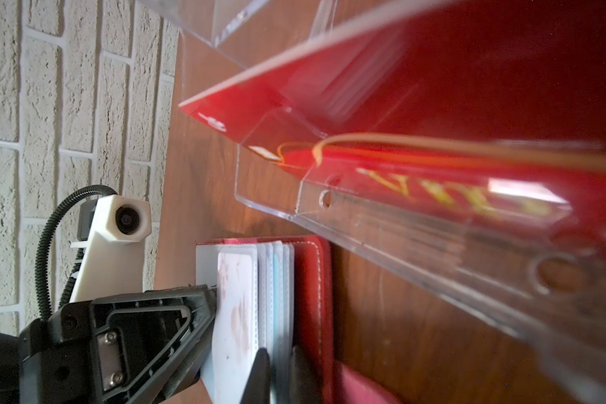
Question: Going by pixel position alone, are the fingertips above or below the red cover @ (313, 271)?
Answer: In the frame, the fingertips are below the red cover @ (313, 271).

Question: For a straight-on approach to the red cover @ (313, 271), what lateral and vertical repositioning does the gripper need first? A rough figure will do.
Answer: The move is 1 centimetre right and 3 centimetres up.

